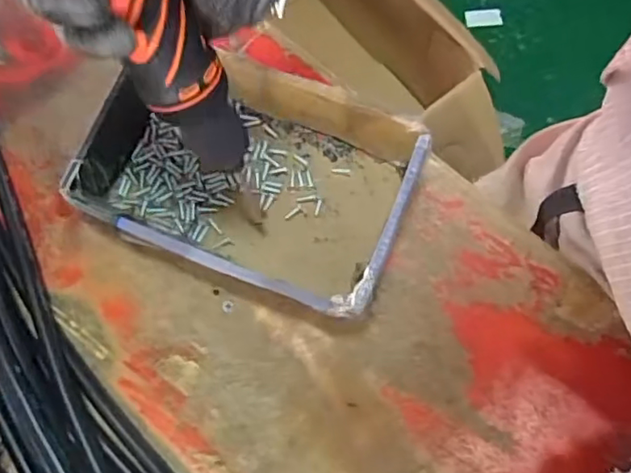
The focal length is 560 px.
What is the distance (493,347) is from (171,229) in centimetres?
22.8

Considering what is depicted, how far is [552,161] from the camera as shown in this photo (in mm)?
471

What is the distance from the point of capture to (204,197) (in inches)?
15.42

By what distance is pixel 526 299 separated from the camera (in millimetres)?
370

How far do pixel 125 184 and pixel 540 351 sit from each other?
30.0 cm

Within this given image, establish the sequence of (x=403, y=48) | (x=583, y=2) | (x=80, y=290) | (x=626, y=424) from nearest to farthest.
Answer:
(x=626, y=424) → (x=80, y=290) → (x=403, y=48) → (x=583, y=2)

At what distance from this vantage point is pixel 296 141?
40.1cm

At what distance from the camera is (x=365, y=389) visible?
14.19 inches

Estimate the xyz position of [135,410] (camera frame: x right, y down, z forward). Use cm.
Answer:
(-11.7, 11.3, 36.6)

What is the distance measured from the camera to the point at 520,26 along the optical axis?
1.34 metres

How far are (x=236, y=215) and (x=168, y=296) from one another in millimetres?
72

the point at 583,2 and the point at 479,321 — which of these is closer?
the point at 479,321

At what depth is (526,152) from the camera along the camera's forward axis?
528 millimetres

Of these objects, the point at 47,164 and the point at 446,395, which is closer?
the point at 446,395

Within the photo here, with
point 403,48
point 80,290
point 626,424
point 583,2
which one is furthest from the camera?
point 583,2

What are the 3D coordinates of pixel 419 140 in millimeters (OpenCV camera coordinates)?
(64, -58, 344)

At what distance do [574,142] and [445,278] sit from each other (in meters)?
0.18

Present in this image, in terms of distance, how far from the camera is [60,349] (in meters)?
0.37

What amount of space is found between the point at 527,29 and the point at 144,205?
1226mm

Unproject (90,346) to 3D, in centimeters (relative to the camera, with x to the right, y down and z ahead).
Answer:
(-14.9, 7.3, 37.4)

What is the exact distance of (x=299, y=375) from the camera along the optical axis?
365 mm

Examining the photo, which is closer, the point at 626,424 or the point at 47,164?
the point at 626,424

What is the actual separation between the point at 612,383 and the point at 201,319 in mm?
266
